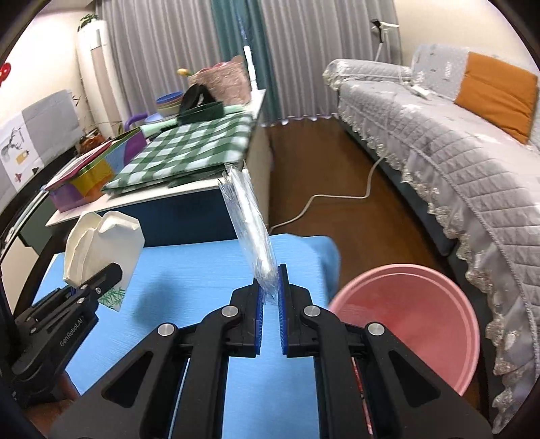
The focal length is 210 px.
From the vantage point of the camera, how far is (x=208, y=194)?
263 mm

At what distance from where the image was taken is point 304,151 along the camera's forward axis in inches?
49.26

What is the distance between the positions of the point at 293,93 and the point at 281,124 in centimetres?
34.8

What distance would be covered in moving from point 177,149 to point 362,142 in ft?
3.410

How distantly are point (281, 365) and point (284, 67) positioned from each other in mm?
2096

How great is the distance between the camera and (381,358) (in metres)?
0.046

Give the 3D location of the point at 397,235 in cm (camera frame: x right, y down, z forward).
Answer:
(45.7, 4.9, 64.1)

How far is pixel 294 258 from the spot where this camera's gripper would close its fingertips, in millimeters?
150

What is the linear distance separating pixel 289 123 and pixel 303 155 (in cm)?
79.5

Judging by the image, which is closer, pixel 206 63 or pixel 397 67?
pixel 397 67

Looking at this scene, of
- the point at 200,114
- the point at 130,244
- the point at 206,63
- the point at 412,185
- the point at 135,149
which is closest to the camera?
the point at 130,244

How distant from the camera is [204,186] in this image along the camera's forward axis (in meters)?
0.254

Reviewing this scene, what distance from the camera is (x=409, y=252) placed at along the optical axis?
0.578 metres

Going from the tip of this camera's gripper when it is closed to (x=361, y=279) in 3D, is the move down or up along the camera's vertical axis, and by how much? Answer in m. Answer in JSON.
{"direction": "down", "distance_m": 0.045}

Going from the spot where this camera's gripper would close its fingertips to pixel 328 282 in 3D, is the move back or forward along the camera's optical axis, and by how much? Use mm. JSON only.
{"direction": "forward", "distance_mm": 143}

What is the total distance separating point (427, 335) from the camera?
258mm

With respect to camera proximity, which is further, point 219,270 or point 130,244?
point 219,270

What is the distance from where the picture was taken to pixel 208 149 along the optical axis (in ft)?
0.966

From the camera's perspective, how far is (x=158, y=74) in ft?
4.849

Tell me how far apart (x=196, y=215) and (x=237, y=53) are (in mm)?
1903

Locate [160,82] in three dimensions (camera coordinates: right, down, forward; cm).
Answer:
(-111.6, -142.2, 153.9)

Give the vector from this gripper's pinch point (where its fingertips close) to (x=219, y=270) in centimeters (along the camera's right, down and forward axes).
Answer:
(-7.1, 3.1, 14.7)

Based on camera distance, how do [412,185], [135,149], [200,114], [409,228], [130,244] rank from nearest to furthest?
1. [130,244]
2. [135,149]
3. [200,114]
4. [412,185]
5. [409,228]

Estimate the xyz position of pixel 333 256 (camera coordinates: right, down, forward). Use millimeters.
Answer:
(126, 69, 392)

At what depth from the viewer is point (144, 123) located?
0.681 meters

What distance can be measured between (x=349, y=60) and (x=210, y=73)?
3.746 feet
